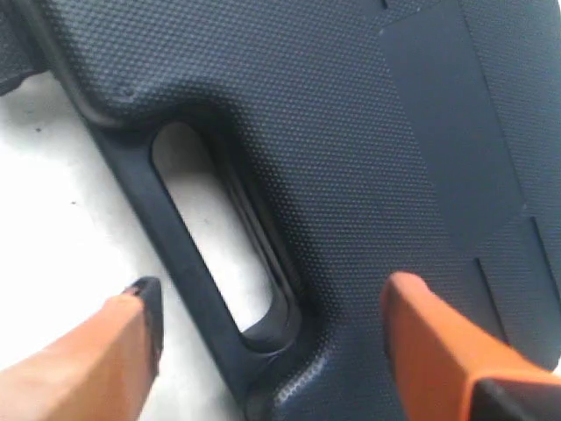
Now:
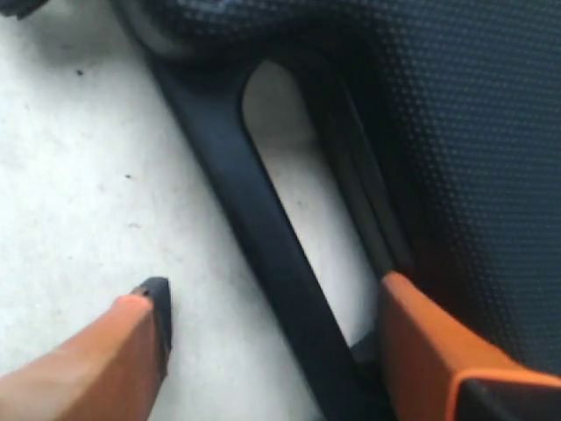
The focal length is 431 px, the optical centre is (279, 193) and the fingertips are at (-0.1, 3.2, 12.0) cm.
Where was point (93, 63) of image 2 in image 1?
[48, 122]
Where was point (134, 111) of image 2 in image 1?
[78, 156]
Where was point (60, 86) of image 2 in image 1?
[24, 139]
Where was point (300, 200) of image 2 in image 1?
[206, 218]
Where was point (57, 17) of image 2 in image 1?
[23, 92]
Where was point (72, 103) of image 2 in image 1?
[32, 151]
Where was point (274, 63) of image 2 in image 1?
[176, 122]
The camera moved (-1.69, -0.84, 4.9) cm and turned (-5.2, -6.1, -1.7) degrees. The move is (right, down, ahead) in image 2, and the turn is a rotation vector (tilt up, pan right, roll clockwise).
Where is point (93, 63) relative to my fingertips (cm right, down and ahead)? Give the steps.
Same point in image 1: (48, 122)
Lens distortion: small
With the camera's turn undone = (48, 122) rotated by (5.2, 6.1, 1.7) degrees = (103, 80)
Disparity in y = 80 - 63 = 17 px
Pixels from centre = 80 - 193 = -113 px
Depth = (focal length × move down - pixels from centre × move ahead) / disparity = (431 × (-0.84) - (-113) × 4.9) / 17 = (-362.04 - (-553.7)) / 17 = 191.66 / 17 = 11.3 cm
Right of the camera = (x - centre x) × depth / focal length = (93 - 279) × 11.3 / 431 = -4.9 cm
Down from the camera = (y - centre y) × depth / focal length = (63 - 193) × 11.3 / 431 = -3.4 cm
Offset = (right, down, depth) - fingertips = (-4.9, -3.4, 11.3) - (-0.1, 3.2, 12.0) = (-4.8, -6.6, -0.7) cm
If I closed now, would that point be between the fingertips? no
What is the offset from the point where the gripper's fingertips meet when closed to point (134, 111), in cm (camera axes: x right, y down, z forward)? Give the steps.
Same point in image 1: (78, 156)
Lens distortion: small
With the camera's turn undone = (78, 156) rotated by (5.2, 6.1, 1.7) degrees = (131, 113)
Disparity in x = 131 - 134 = -3 px, too small to triangulate
Depth ≈ 11.2 cm
Right of the camera = (x - centre x) × depth / focal length = (134 - 279) × 11.2 / 431 = -3.8 cm
Down from the camera = (y - centre y) × depth / focal length = (111 - 193) × 11.2 / 431 = -2.1 cm
Offset = (right, down, depth) - fingertips = (-3.8, -2.1, 11.2) - (-0.1, 3.2, 12.0) = (-3.7, -5.3, -0.8) cm
If I closed now, would that point be between the fingertips? no
